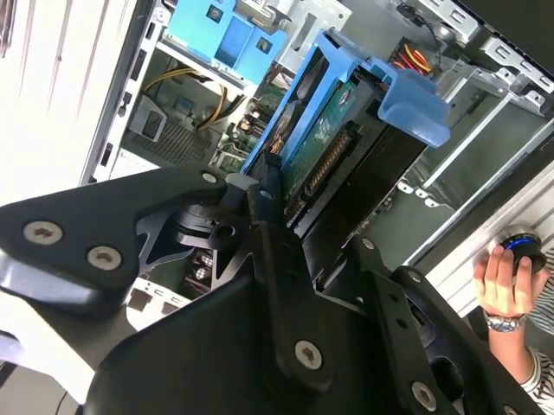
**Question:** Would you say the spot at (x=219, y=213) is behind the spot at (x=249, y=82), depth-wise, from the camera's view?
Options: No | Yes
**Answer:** No

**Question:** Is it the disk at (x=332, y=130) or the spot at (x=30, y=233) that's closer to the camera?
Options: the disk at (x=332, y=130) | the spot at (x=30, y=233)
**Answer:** the spot at (x=30, y=233)

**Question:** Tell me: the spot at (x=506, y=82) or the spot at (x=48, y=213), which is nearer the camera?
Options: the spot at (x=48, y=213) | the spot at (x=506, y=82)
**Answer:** the spot at (x=48, y=213)

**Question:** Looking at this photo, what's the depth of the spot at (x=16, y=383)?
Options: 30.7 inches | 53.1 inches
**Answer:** 53.1 inches

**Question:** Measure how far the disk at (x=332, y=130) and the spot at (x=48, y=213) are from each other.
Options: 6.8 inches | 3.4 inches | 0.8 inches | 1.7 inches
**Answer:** 3.4 inches

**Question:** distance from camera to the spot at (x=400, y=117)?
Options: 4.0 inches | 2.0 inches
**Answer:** 4.0 inches

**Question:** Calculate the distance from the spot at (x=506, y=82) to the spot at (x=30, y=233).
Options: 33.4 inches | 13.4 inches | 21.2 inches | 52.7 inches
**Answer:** 13.4 inches

